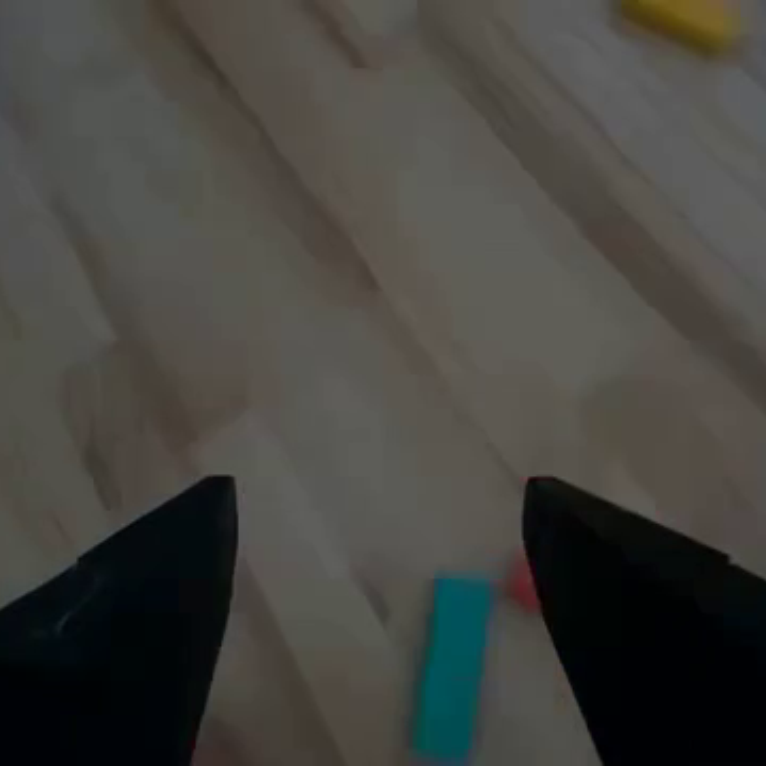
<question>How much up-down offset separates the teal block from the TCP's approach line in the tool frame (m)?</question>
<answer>Down: 0.163 meters</answer>
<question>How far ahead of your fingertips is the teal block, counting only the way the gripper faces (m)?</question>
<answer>About 0.144 meters</answer>
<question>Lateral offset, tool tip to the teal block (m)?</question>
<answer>Right: 0.045 meters</answer>
